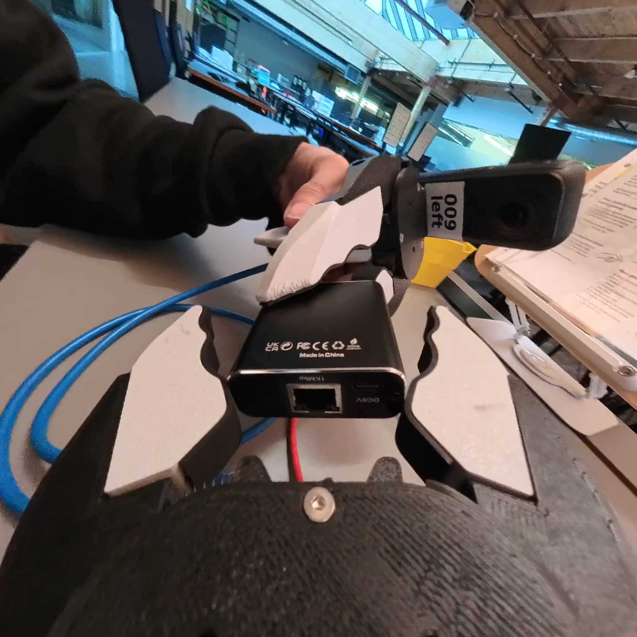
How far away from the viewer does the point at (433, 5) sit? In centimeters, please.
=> 385cm
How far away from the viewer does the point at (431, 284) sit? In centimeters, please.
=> 54cm
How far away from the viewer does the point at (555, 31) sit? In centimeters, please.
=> 438cm
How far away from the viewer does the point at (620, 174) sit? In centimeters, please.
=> 38cm
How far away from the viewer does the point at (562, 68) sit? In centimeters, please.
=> 484cm
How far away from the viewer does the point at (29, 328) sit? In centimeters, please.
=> 18cm
